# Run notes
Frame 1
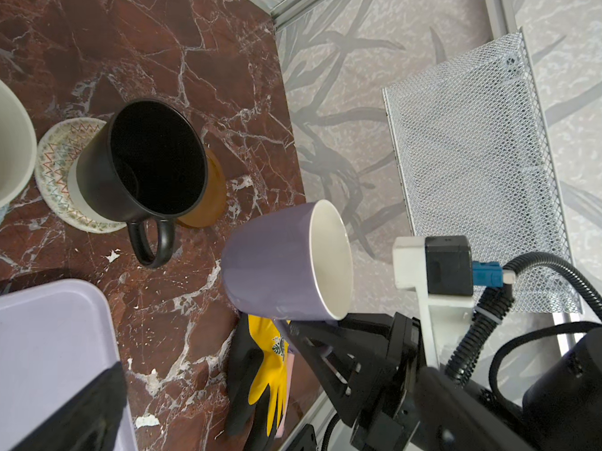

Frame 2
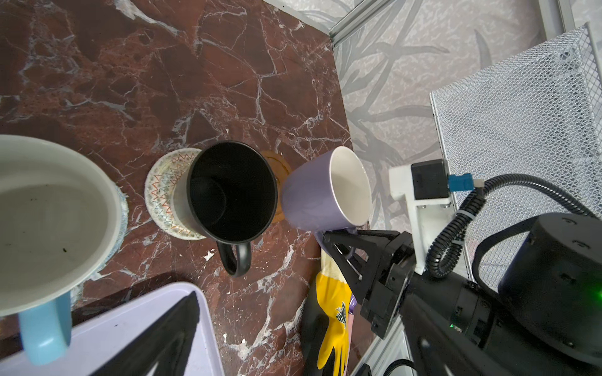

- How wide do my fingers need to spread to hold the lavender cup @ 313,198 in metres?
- 0.079 meters or so.
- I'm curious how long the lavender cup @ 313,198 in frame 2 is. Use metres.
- Best guess, 0.116 meters.
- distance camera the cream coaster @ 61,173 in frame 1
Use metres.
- I'd say 0.271 meters.
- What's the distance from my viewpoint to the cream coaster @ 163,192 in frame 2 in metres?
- Close to 0.241 meters.
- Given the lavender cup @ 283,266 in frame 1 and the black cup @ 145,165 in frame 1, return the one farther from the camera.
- The black cup lies farther out.
